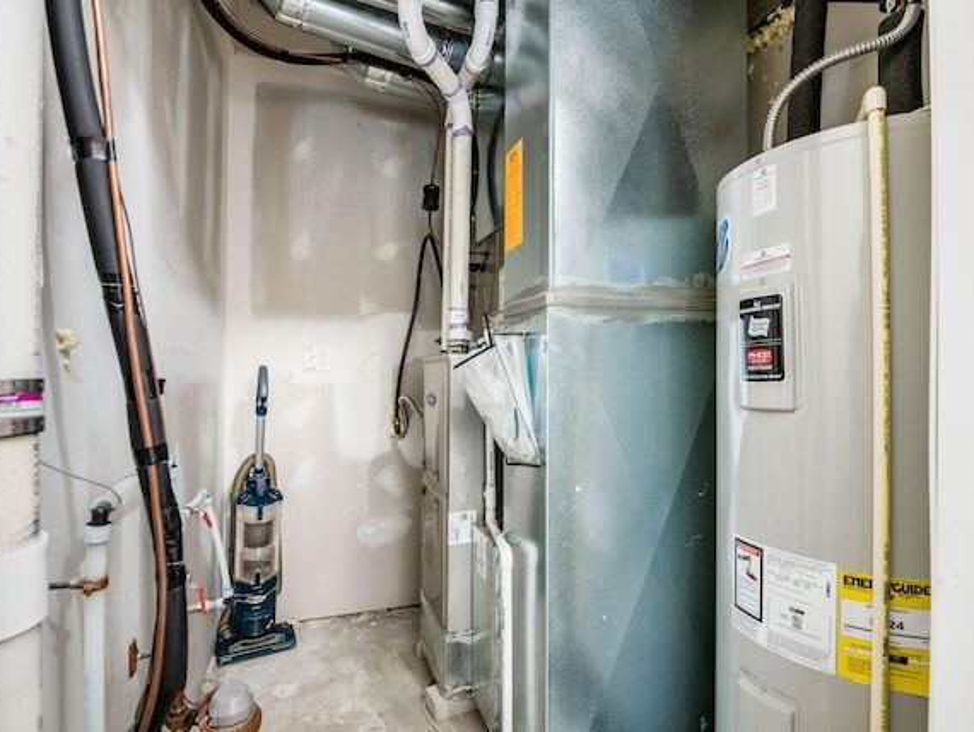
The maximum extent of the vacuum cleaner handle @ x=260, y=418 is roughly 0.40 m.
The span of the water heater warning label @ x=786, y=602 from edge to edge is 0.21 m.
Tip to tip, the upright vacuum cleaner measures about 1.08 m.
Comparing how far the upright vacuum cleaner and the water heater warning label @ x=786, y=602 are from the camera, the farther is the upright vacuum cleaner.
